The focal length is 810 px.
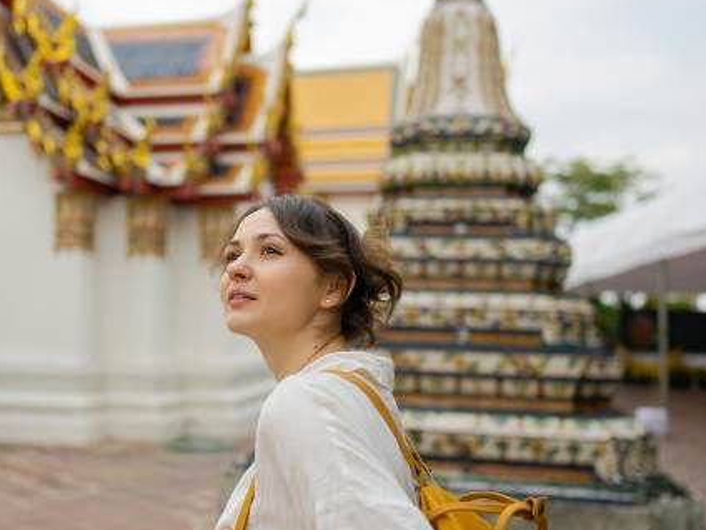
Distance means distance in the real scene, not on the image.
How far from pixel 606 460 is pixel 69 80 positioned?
6675 mm

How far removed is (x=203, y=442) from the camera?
8.69 meters

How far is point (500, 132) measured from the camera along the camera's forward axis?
5.19 m

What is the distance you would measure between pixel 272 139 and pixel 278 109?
79 centimetres

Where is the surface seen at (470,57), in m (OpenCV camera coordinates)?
(0.74, -1.33, 5.34)

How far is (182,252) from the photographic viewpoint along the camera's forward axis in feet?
31.0

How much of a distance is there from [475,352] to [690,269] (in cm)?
864

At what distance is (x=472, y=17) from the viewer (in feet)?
17.7

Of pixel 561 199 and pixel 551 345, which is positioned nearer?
pixel 551 345

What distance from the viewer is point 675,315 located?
1864cm

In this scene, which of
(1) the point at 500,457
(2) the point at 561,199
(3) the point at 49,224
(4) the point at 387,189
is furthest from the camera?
(2) the point at 561,199

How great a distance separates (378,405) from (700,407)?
15.0 meters

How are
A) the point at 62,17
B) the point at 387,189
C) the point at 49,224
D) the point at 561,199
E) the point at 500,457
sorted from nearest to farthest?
1. the point at 500,457
2. the point at 387,189
3. the point at 49,224
4. the point at 62,17
5. the point at 561,199

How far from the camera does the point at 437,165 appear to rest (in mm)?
5095

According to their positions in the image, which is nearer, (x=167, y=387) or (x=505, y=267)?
(x=505, y=267)

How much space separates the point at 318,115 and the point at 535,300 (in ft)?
46.9

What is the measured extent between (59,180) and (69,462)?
2.94m

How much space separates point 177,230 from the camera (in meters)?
9.44

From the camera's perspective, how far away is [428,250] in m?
4.88

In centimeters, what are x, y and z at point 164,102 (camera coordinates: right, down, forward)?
(-238, -205, 1007)

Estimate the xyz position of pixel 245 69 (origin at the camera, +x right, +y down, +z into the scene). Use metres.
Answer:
(-1.47, -2.67, 11.01)

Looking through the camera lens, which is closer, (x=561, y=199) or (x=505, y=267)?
(x=505, y=267)

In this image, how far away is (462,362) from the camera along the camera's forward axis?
4.56 metres
